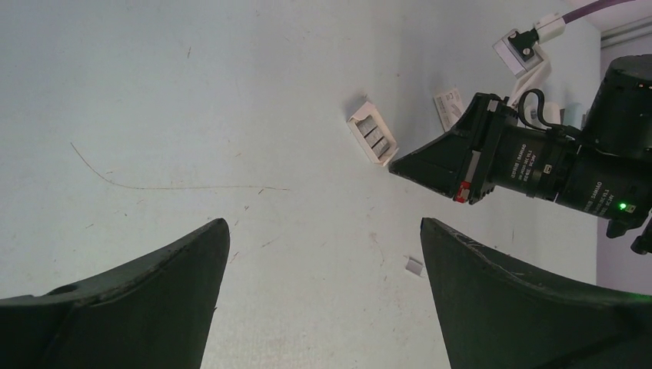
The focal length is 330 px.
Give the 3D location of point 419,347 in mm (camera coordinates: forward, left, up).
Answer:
(400, -111, -196)

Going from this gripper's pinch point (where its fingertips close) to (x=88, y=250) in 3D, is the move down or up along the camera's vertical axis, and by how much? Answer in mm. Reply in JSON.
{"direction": "down", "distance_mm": 27}

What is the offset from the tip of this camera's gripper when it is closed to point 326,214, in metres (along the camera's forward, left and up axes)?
(0.181, 0.000, -0.011)

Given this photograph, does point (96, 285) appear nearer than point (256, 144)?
Yes

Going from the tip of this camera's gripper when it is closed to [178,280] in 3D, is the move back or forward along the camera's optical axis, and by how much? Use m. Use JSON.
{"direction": "back", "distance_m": 0.051}

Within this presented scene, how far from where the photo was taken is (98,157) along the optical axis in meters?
0.231

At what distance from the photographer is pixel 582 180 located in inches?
10.05

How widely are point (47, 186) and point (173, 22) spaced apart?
0.149 m

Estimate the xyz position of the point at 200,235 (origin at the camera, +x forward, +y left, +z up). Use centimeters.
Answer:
(11.9, 4.6, -1.8)

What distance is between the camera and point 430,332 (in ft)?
1.345

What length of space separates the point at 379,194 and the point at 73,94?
281 mm

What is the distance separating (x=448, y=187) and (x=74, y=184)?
0.308 m

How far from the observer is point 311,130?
1.056 ft

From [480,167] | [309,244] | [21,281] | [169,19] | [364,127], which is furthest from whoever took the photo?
[364,127]

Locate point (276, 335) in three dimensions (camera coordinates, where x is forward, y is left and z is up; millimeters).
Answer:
(301, 47, -137)

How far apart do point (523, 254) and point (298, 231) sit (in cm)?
41.0

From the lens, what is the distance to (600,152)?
0.798 feet

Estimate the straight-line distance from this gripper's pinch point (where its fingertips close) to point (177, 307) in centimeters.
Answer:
7.0

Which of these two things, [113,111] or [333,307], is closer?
[113,111]

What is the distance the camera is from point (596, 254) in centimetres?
68.9

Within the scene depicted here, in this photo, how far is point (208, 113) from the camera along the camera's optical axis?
0.271 meters

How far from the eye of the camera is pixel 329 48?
1.096 feet

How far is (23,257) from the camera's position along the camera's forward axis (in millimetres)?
210

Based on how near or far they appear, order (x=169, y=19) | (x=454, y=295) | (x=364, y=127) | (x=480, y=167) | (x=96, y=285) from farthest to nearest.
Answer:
(x=364, y=127), (x=480, y=167), (x=169, y=19), (x=454, y=295), (x=96, y=285)

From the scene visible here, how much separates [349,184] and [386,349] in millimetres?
193

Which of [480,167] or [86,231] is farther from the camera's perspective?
[480,167]

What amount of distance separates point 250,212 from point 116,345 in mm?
221
